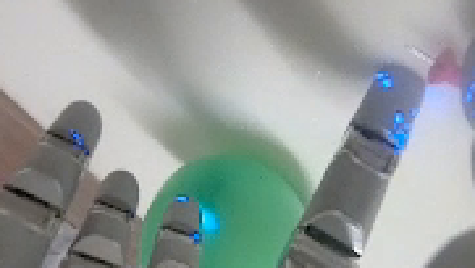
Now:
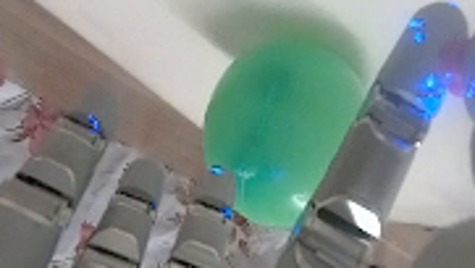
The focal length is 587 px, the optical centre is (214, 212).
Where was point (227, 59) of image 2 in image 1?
[175, 163]
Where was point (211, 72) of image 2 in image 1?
[159, 172]
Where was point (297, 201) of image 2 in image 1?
out of view
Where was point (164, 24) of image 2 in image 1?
[117, 120]
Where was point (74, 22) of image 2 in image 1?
[28, 103]
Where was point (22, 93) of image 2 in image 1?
out of view
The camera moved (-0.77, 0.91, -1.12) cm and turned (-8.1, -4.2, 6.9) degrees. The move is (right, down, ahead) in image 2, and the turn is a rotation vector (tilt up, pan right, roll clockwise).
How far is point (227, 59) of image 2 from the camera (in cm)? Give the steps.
Same point in image 1: (175, 163)
Lens distortion: small, but non-square pixels can throw off triangulation
Estimated depth ≈ 28.7 cm
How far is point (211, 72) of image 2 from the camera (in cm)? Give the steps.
Same point in image 1: (159, 172)
Lens distortion: small, but non-square pixels can throw off triangulation
Estimated depth ≈ 31.0 cm
